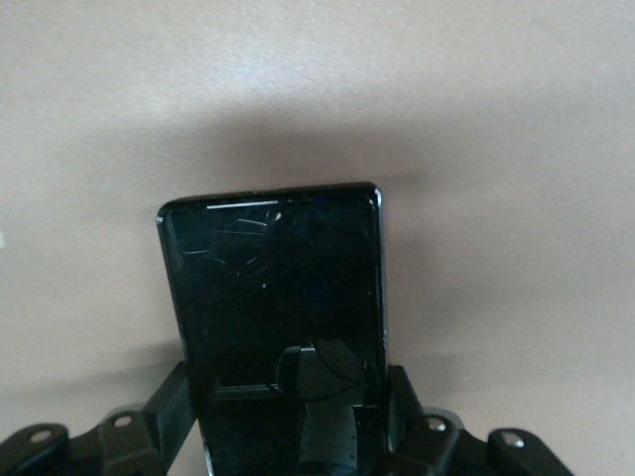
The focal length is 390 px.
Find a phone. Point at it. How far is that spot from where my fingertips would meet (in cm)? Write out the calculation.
Where the fingertips would meet: at (294, 379), depth ≈ 16.4 cm
Phone: at (276, 272), depth ≈ 12.1 cm
Forward = object depth - fingertip depth = 12.1 - 16.4 = -4.3 cm
Right of the fingertips ≈ -0.3 cm
Down from the fingertips ≈ -5.0 cm
Total distance = √(forward² + right² + down²) = √((-4.3)² + (-0.3)² + (-5.0)²) = 6.6 cm
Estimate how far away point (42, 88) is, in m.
0.117
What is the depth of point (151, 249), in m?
0.133
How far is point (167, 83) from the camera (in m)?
0.118
